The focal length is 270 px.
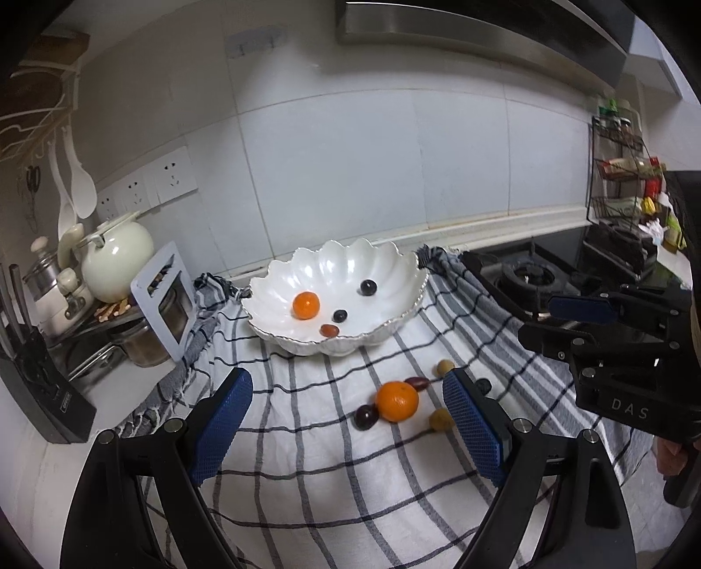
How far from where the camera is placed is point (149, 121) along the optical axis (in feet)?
1.04

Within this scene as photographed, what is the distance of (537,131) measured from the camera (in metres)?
0.48

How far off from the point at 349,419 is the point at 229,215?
41.5 centimetres

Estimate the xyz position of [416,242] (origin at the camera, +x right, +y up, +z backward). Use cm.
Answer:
(15.1, 12.1, -56.9)

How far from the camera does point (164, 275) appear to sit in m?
0.40

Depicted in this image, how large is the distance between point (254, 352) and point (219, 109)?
0.43 meters

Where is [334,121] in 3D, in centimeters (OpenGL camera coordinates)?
(-2.4, 32.0, -41.5)

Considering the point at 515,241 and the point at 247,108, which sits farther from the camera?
the point at 515,241

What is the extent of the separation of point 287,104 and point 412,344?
1.481 feet

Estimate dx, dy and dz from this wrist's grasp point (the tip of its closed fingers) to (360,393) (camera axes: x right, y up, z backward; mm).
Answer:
(16, -80, -176)

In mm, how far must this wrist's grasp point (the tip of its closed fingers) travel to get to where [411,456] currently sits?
170

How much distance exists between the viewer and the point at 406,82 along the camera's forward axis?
15.37 inches

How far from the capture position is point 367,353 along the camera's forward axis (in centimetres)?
35.9

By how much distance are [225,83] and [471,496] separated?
0.67 m

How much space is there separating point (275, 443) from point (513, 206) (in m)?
0.74

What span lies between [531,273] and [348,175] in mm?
371

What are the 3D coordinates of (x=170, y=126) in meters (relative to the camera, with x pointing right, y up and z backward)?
(-0.325, 0.314, -0.339)

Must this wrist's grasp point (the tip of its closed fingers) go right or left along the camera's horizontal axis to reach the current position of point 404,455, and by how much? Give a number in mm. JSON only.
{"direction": "right", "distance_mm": 57}

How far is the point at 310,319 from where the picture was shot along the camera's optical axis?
428mm

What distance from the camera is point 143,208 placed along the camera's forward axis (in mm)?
398

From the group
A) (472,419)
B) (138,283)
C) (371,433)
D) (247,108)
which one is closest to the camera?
(472,419)

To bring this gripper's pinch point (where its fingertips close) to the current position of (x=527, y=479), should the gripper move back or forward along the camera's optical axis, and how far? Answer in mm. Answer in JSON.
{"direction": "back", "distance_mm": 84}

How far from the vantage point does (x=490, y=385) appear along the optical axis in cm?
26.6

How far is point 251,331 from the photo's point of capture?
1.438ft

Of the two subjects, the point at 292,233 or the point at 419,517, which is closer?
the point at 419,517

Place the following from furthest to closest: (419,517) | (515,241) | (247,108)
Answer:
(515,241) > (247,108) > (419,517)
